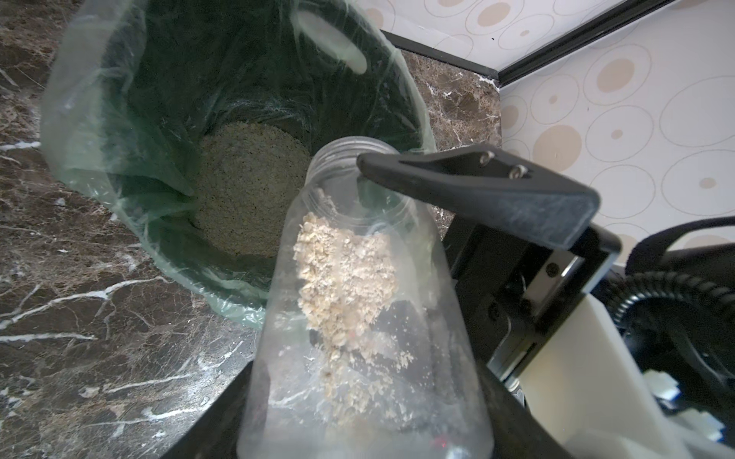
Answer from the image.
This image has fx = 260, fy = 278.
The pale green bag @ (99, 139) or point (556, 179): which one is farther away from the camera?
The pale green bag @ (99, 139)

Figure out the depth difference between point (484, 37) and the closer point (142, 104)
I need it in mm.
Approx. 426 mm

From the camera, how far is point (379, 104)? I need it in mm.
Approx. 220 mm

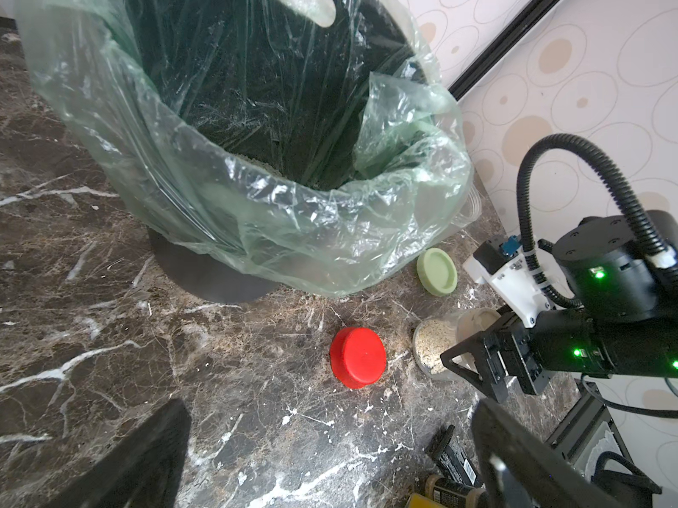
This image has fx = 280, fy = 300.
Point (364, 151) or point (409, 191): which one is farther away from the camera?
Point (364, 151)

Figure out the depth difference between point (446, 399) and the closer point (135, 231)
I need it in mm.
Approx. 132 mm

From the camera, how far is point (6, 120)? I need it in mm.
Approx. 281 mm

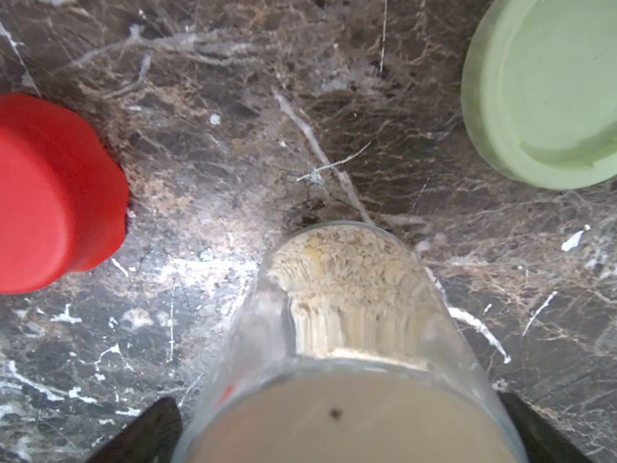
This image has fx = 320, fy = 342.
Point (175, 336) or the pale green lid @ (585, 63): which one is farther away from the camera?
Point (175, 336)

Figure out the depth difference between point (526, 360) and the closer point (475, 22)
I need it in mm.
Approx. 48 mm

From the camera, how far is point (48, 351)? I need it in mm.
Approx. 182 mm

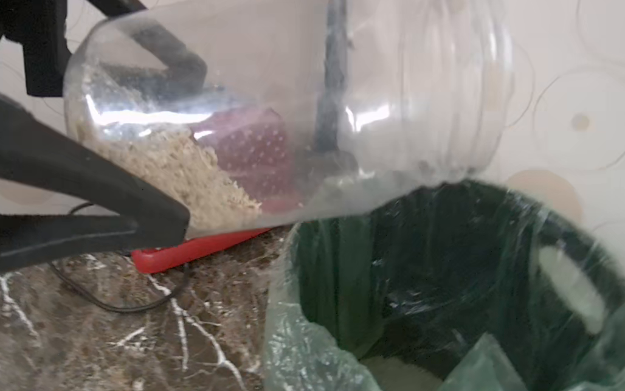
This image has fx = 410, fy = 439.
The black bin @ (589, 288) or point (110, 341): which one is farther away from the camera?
Point (110, 341)

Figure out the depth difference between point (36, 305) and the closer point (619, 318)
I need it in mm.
Approx. 273 mm

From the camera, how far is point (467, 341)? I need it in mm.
Approx. 391 mm

